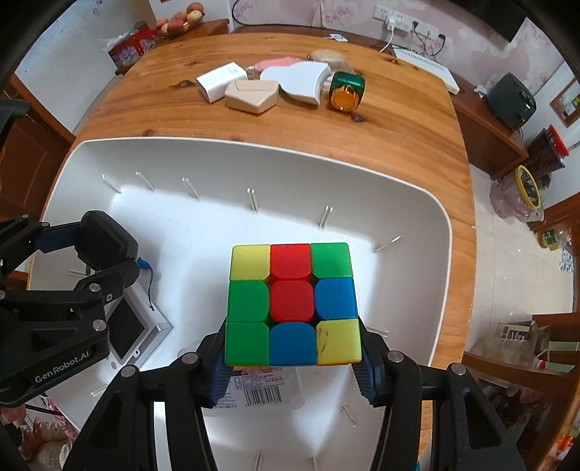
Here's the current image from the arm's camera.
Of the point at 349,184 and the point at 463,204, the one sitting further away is the point at 463,204.
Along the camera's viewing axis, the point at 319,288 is 0.089 m out.
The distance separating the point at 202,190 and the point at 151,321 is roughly 0.115 m.
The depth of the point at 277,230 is 0.181 m.
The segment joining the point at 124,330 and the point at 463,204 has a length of 0.361 m.
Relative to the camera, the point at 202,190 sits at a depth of 0.171 m.
